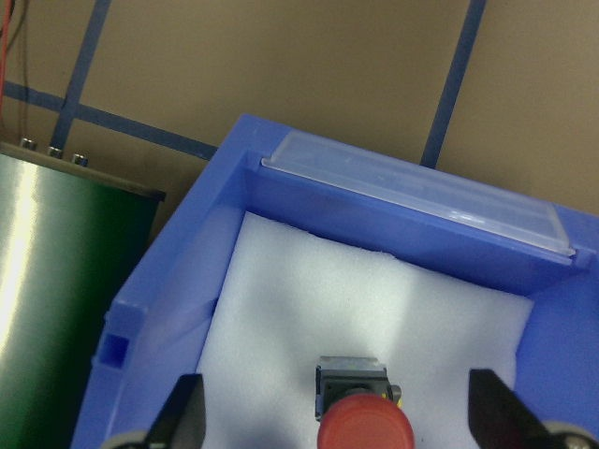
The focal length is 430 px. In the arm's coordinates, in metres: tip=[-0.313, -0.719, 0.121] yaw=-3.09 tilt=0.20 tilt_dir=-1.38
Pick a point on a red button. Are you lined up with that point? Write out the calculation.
Red button: pixel (360, 421)
Spot straight below the gripper: (328, 344)
Offset right in the picture: about 0.011 m
Offset up in the picture: about -0.018 m
Picture right, in the arm's axes = (cos(yaw), sin(yaw)) = (cos(-3.09), sin(-3.09)) = (-0.999, -0.052)
Picture up, in the arm's axes = (-sin(yaw), cos(yaw)) = (0.052, -0.999)
Move = offset right * picture right + offset up * picture up = 0.011 * (-0.999, -0.052) + (-0.018) * (0.052, -0.999) = (-0.012, 0.017) m
Target = tip + move = (-0.313, -0.719) + (-0.012, 0.017) = (-0.325, -0.702) m
Distance to move = sqrt((-0.012)^2 + 0.017^2) = 0.021 m
Lined up (within 0.02 m)? 0.021 >= 0.02, so no
